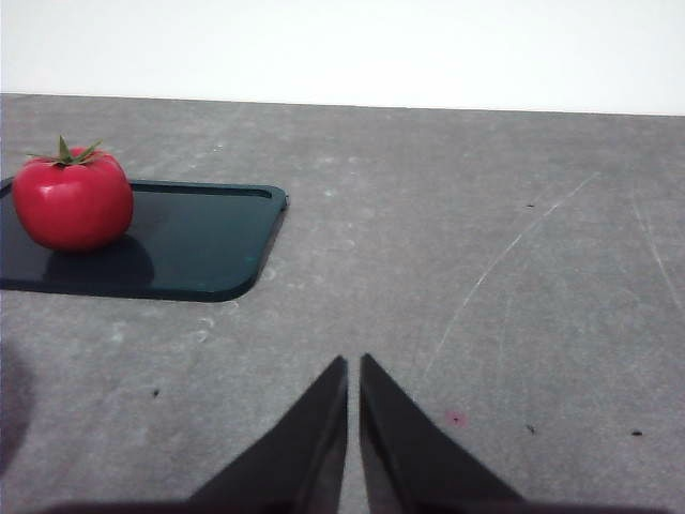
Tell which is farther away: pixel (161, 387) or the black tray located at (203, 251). The black tray located at (203, 251)
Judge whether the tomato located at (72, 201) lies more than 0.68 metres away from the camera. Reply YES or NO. NO
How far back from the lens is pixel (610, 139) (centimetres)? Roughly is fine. 59 centimetres
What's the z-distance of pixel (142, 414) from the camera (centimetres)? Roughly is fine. 25 centimetres
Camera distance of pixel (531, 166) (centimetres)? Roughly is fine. 52 centimetres
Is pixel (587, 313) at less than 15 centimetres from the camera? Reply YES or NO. NO
